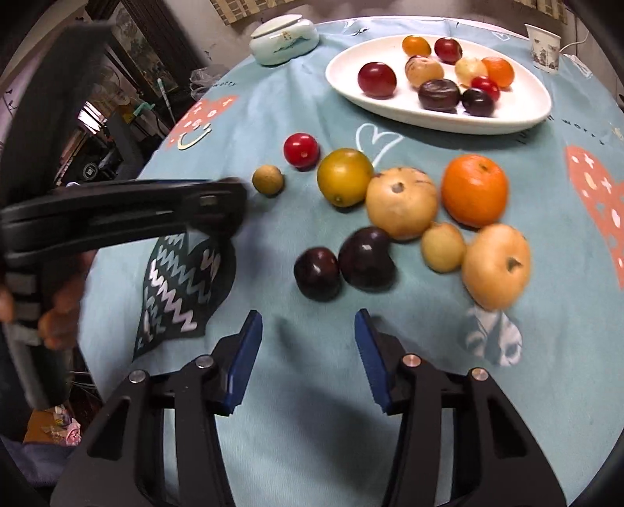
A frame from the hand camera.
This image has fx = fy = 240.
distance camera the spot at (139, 112)
A rough figure will do. ~44 in
Range to the spot at (424, 215)? A rough figure will do. ~5 in
How far is it from the spot at (256, 447) over to the spot at (424, 215)? A rough figure will do. ~7 in
is the spot at (358, 93) closer than 3 in to the camera
Yes or no? no
In terms of distance from the camera, by what margin does the spot at (183, 358) exceed the spot at (486, 179)? A rough figure will do. ~2 in
What distance is the spot at (256, 447) from the camera at? A rough figure will do. ~4 in
